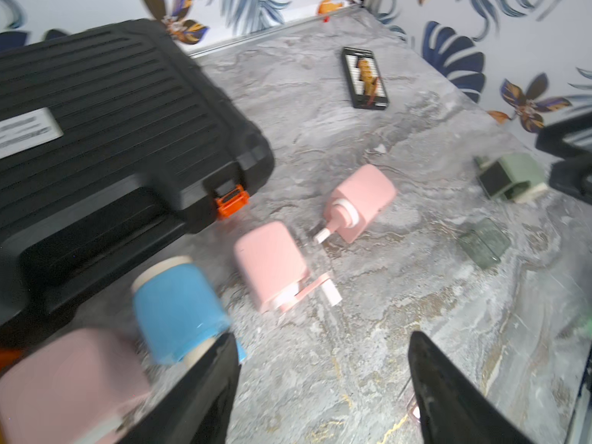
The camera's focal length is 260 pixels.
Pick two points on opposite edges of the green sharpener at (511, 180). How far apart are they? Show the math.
Real size ≈ 8.4 cm
Edge pixels: (508, 154), (515, 202)
Size in the image = sqrt((515 - 508)^2 + (202 - 154)^2) = 49 px
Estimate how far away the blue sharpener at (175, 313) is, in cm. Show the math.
Real size ≈ 6.2 cm
Edge pixels: (152, 277), (197, 346)
Size in the image = sqrt((197 - 152)^2 + (346 - 277)^2) = 82 px
Distance = focal length * real size / size in the image = 260 * 6.2 / 82 = 19.7 cm
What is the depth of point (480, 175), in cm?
45.4
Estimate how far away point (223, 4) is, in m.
0.457
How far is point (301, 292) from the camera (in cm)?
24.0
